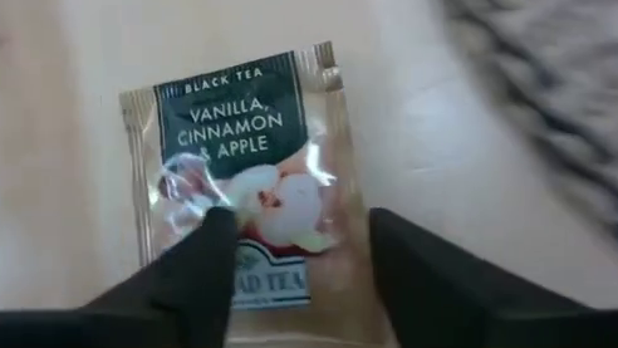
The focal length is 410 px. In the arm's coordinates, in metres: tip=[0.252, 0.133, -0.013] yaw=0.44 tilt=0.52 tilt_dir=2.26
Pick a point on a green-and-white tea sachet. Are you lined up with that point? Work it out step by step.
Green-and-white tea sachet: at (244, 181)
Where the gripper would land: (303, 222)
Gap right in the picture ≈ -0.014 m
Gap up in the picture ≈ 0.010 m
Picture right, in the arm's axes = (cos(yaw), sin(yaw)) = (cos(0.44), sin(0.44)) = (0.905, 0.426)
Picture up, in the arm's axes = (-sin(yaw), cos(yaw)) = (-0.426, 0.905)
Move = gap right × picture right + gap up × picture up = -0.014 × (0.905, 0.426) + 0.010 × (-0.426, 0.905) = (-0.017, 0.003) m
Target = tip + move = (0.252, 0.133) + (-0.017, 0.003) = (0.235, 0.136) m
Length of the move = √((-0.017)² + 0.003²) = 0.017 m
Lined up (within 0.02 m)? 0.017 < 0.02, so yes
